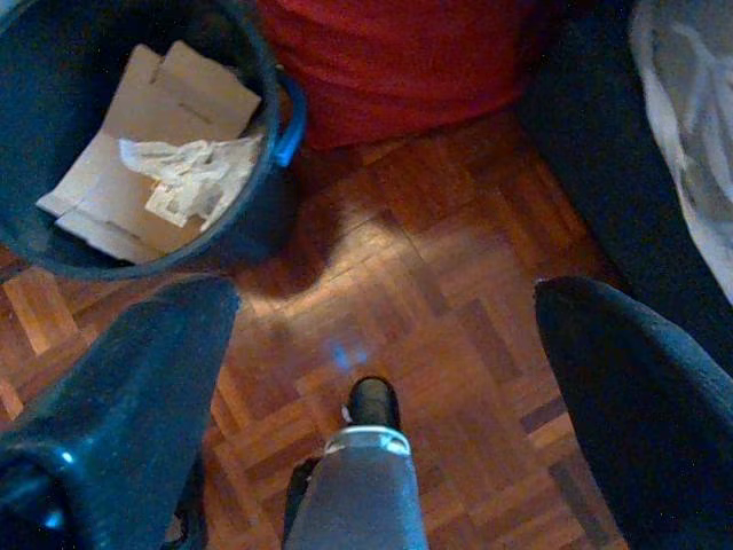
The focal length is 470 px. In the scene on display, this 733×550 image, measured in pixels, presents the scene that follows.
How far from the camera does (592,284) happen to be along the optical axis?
0.09m

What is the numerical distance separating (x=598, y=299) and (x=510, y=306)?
1.926 feet

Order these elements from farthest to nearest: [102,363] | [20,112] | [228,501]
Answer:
1. [228,501]
2. [20,112]
3. [102,363]

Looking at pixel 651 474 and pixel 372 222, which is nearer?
pixel 651 474

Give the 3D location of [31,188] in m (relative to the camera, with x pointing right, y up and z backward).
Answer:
(-0.349, 0.087, -0.484)

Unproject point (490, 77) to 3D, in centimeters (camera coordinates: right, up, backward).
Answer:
(16.4, 24.8, -58.9)

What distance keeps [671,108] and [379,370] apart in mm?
451

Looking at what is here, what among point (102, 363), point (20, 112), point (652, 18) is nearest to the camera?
point (102, 363)

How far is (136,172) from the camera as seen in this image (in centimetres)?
55.6

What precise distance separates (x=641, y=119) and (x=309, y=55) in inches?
13.24

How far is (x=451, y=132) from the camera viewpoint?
665mm

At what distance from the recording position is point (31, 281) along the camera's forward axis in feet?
2.29

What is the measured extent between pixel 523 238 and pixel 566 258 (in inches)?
2.56

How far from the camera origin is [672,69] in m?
0.38

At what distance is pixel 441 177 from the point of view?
26.00 inches

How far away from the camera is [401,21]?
46.0 cm

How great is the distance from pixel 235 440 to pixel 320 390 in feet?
0.47

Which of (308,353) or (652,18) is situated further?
(308,353)

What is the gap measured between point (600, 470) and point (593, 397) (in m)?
0.01

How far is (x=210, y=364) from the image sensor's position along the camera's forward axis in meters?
0.09

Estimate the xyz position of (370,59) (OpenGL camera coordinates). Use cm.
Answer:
(0.8, 23.1, -50.1)

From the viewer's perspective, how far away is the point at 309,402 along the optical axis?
25.69 inches

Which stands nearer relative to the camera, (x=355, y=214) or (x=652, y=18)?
(x=652, y=18)
